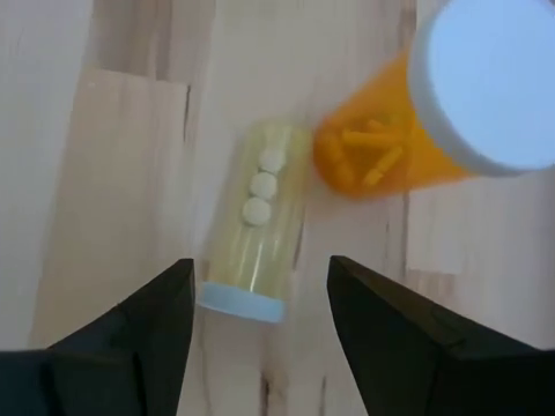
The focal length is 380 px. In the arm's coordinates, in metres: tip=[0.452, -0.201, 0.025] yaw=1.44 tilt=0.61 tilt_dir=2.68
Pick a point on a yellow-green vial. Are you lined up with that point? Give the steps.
Yellow-green vial: pixel (258, 220)
Spot straight below the gripper: (241, 278)
Error right in the image ~ 0.006 m
Error up in the image ~ 0.020 m
Image right, in the arm's axes = (cos(yaw), sin(yaw)) = (cos(1.44), sin(1.44)) = (0.130, 0.991)
Image up, in the arm's axes = (-sin(yaw), cos(yaw)) = (-0.991, 0.130)
Move = error right * image right + error up * image up = 0.006 * (0.130, 0.991) + 0.020 * (-0.991, 0.130) = (-0.019, 0.009) m
Target = tip + move = (0.452, -0.201) + (-0.019, 0.009) = (0.433, -0.192) m
Distance to move = sqrt((-0.019)**2 + 0.009**2) = 0.021 m
Lined up (within 0.02 m)? 0.021 >= 0.02, so no
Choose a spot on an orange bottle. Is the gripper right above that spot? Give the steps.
Orange bottle: pixel (394, 146)
Spot straight below the gripper: (241, 278)
Error right in the image ~ 0.029 m
Error up in the image ~ 0.032 m
Image right, in the arm's axes = (cos(yaw), sin(yaw)) = (cos(1.44), sin(1.44)) = (0.130, 0.991)
Image up, in the arm's axes = (-sin(yaw), cos(yaw)) = (-0.991, 0.130)
Move = error right * image right + error up * image up = 0.029 * (0.130, 0.991) + 0.032 * (-0.991, 0.130) = (-0.028, 0.033) m
Target = tip + move = (0.452, -0.201) + (-0.028, 0.033) = (0.424, -0.168) m
Distance to move = sqrt((-0.028)**2 + 0.033**2) = 0.043 m
Lined up (within 0.02 m)? 0.043 >= 0.02, so no
